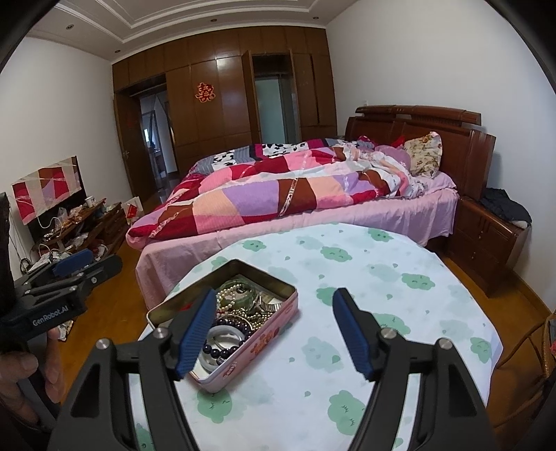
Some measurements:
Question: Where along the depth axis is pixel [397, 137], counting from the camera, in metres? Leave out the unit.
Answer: 1.58

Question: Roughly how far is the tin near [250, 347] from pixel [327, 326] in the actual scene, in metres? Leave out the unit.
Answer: 0.12

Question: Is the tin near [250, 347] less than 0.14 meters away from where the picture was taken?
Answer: No

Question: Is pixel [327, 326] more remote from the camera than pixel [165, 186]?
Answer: No

